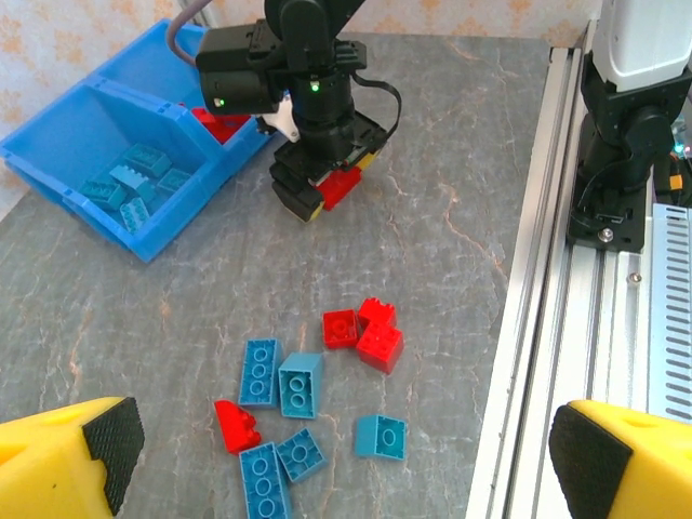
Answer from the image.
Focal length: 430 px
Estimate, in the real 3D scene, the distance from the spot at pixel (305, 247) to the spot at pixel (450, 493). Report lengths in cm.
Answer:
28.9
Along the viewing direction, how far away is the spot at pixel (666, 356), in cm?
Answer:
37.0
How far is the spot at pixel (305, 247) from where the picture was taken, in cm?
Answer:
50.0
Give me the depth of the spot at pixel (227, 442). Report lengths in cm.
Answer:
36.4
How far away does the spot at pixel (462, 169) sit from the point where this was shot, in cm?
Answer:
52.4
